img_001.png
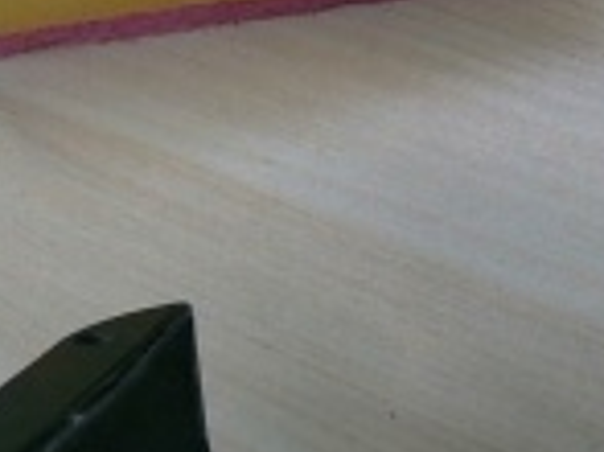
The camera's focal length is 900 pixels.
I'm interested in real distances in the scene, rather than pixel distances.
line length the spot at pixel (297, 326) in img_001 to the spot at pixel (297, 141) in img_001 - 3 cm
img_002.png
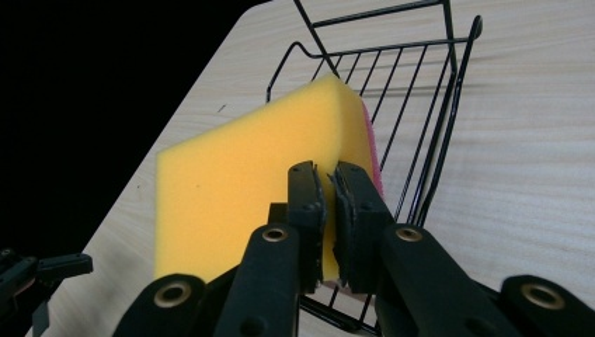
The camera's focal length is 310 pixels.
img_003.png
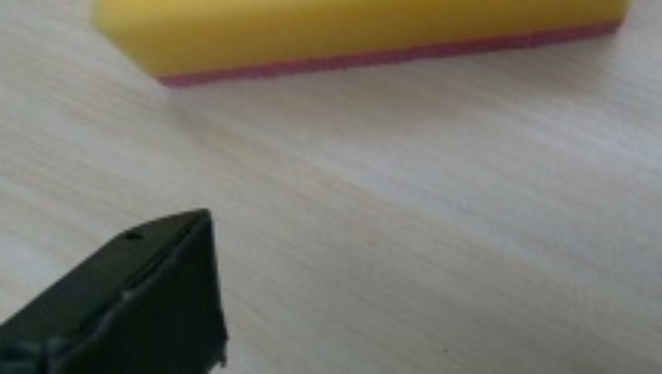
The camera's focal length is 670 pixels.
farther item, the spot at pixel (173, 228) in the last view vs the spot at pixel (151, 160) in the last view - The spot at pixel (151, 160) in the last view
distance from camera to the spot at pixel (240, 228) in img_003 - 16 cm
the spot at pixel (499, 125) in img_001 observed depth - 14 cm
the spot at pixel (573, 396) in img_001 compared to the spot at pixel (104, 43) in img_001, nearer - The spot at pixel (573, 396) in img_001
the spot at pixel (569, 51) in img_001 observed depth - 14 cm
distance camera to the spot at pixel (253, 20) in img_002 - 49 cm
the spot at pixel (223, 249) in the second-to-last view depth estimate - 14 cm
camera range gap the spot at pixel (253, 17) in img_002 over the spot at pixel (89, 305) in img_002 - 17 cm
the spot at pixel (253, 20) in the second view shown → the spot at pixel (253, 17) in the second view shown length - 1 cm
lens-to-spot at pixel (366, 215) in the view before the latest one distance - 8 cm
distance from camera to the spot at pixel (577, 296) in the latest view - 13 cm
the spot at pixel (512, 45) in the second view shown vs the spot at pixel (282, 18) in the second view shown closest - The spot at pixel (512, 45) in the second view shown
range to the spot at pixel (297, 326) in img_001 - 14 cm
